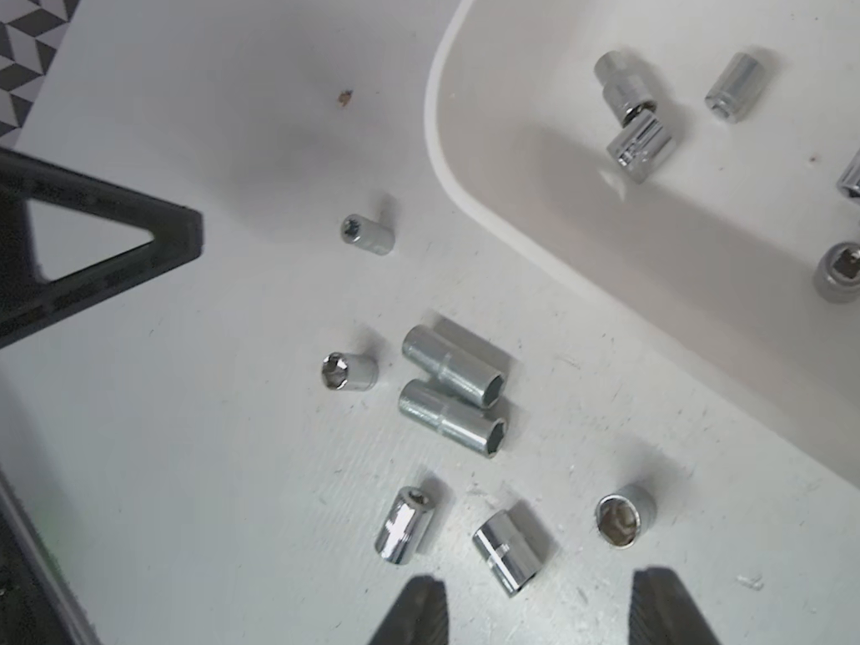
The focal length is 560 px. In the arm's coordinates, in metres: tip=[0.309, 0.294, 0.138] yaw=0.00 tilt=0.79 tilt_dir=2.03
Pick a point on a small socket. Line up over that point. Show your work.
Small socket: at (737, 88)
Going straight down, the gripper lands at: (634, 497)
Gap right in the image ≈ 0.045 m
Gap up in the image ≈ 0.136 m
Image right, in the arm's axes = (cos(yaw), sin(yaw)) = (cos(0.00), sin(0.00)) = (1.000, 0.000)
Image up, in the arm's axes = (-sin(yaw), cos(yaw)) = (0.000, 1.000)
Move = gap right × image right + gap up × image up = 0.045 × (1.000, 0.000) + 0.136 × (0.000, 1.000) = (0.045, 0.136) m
Goal = tip + move = (0.309, 0.294) + (0.045, 0.136) = (0.354, 0.430) m
Distance to move = √(0.045² + 0.136²) = 0.143 m
Lined up before moving (within 0.02 m)? 0.143 ≥ 0.02, so no
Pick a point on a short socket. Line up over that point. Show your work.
Short socket: at (398, 540)
Going straight down, the gripper lands at: (634, 497)
Gap right in the image ≈ -0.094 m
Gap up in the image ≈ -0.022 m
Image right, in the arm's axes = (cos(yaw), sin(yaw)) = (cos(0.00), sin(0.00)) = (1.000, 0.000)
Image up, in the arm's axes = (-sin(yaw), cos(yaw)) = (0.000, 1.000)
Move = gap right × image right + gap up × image up = -0.094 × (1.000, 0.000) + (-0.022) × (0.000, 1.000) = (-0.094, -0.022) m
Goal = tip + move = (0.309, 0.294) + (-0.094, -0.022) = (0.215, 0.272) m
Distance to move = √((-0.094)² + (-0.022)²) = 0.097 m
Lined up before moving (within 0.02 m)? 0.097 ≥ 0.02, so no
